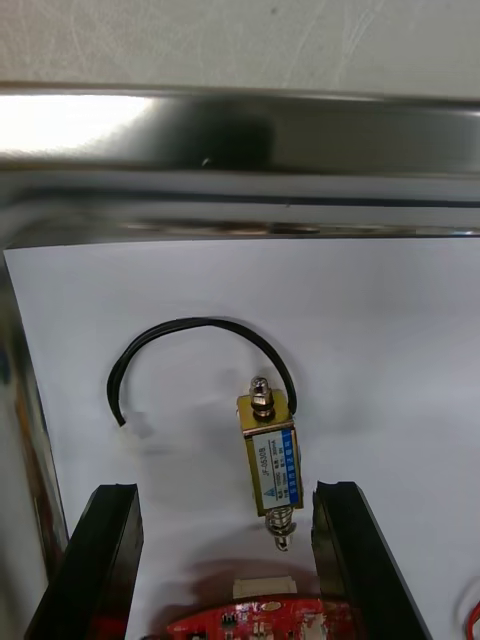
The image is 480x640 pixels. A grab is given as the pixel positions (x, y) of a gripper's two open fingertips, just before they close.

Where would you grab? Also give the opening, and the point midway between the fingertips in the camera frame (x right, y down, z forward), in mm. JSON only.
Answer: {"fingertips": [[209, 469], [345, 444]], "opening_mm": 40, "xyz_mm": [14, 42, 113]}

